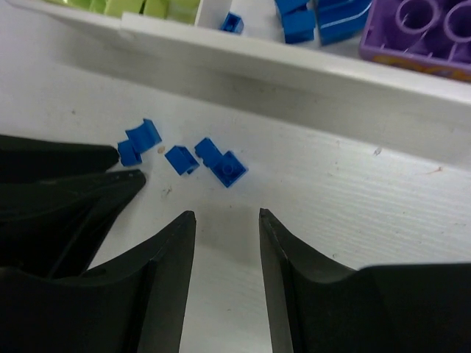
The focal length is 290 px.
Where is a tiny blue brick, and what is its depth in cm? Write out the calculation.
Location: (179, 156)
Edge pixels: (172, 147), (191, 172)
Apparent size = √((191 - 172)² + (172 - 147)²) = 31 px
Physical size ≈ 1.8 cm
Depth = focal length × physical size / apparent size = 290 × 1.8 / 31 = 16.8 cm
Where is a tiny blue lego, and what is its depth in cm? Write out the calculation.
Location: (299, 22)
Edge pixels: (283, 29), (315, 24)
Apparent size = √((315 - 283)² + (29 - 24)²) = 32 px
Physical size ≈ 1.5 cm
Depth = focal length × physical size / apparent size = 290 × 1.5 / 32 = 13.6 cm
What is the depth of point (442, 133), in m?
0.154
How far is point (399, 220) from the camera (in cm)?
16.0
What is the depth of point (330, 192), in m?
0.167
